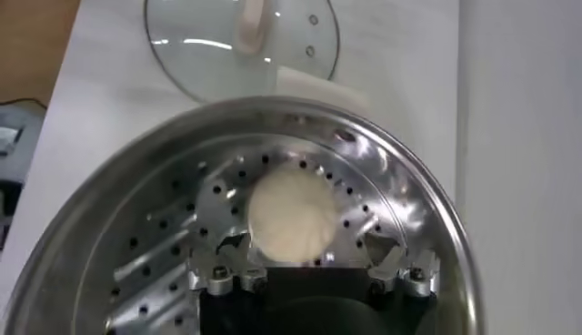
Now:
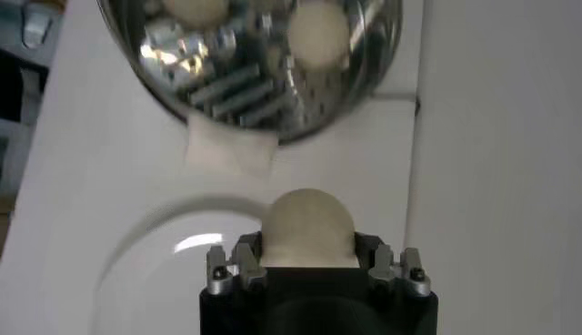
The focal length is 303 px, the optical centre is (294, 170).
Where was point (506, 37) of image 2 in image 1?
out of view
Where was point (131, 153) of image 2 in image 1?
out of view
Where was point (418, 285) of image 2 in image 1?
on the gripper
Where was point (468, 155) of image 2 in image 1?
out of view
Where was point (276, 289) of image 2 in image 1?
on the gripper
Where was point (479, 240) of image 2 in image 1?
out of view
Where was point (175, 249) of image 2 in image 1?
out of view
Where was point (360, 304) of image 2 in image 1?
on the gripper
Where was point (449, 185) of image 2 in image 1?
out of view
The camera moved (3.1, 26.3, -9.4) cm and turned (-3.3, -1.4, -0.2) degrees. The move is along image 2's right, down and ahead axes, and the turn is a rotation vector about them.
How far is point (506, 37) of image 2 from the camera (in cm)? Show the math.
Same point in image 1: out of view, so can't triangulate
Depth ≈ 42.1 cm
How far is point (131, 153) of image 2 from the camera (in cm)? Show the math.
Same point in image 1: out of view, so can't triangulate
Depth ≈ 43.9 cm
